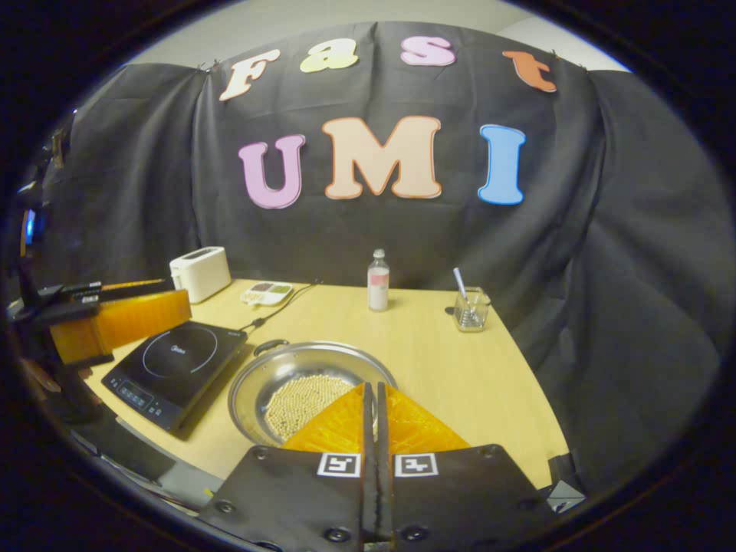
Query: What's the distance from my viewpoint to the small bottle located at 378,280? Roughly is fine.
Result: 68 centimeters
Query: Determine the distance from the white toaster located at 199,272 to the straw located at 460,281. Roughly is fine.
Result: 81 centimeters
Query: How far away does the straw located at 460,281 sit from the point where this was shot? Roughly is fine.
Result: 65 centimeters
Query: How much more depth does the white toaster located at 199,272 have than the black induction cooktop located at 177,360? Roughly is fine.
Result: 31 centimeters
Query: How far away does pixel 226,136 sit from the point where this was shot? Roughly is fine.
Result: 70 centimeters
Query: Please report the distance between the lens and the pot located at 263,377. Roughly is fine.
Result: 37 centimeters
Query: Give me the depth of pixel 400,450. Roughly is fine.
Result: 8 centimeters
